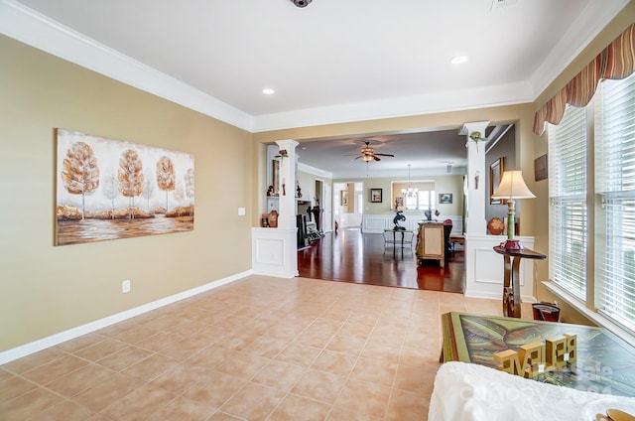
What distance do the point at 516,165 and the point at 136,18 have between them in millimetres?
4454

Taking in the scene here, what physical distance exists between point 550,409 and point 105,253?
11.4 ft

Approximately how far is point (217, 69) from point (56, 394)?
3197 mm

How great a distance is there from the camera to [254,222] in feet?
16.6

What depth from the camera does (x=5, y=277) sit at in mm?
2188

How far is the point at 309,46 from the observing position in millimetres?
2748

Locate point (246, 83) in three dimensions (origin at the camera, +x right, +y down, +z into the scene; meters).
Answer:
(-0.91, -1.62, 3.61)

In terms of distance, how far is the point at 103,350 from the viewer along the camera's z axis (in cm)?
238

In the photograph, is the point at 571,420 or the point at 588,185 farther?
the point at 588,185

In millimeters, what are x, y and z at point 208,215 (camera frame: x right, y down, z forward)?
(-1589, 80, 4105)

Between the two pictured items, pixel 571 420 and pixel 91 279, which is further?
pixel 91 279

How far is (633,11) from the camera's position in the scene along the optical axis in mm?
1746

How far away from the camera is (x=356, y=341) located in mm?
2551

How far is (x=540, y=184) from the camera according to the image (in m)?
3.34

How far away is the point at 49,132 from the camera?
2.44 metres

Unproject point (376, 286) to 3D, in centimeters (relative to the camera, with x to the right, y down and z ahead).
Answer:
(90, 115, 426)

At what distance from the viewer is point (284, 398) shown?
1793mm

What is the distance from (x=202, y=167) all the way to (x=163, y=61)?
1.39 m

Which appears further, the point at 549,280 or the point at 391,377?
the point at 549,280

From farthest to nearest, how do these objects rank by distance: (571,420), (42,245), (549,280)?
(549,280)
(42,245)
(571,420)

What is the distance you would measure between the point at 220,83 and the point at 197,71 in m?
0.36

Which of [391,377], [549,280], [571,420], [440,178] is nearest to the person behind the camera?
[571,420]

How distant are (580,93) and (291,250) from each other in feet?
13.0
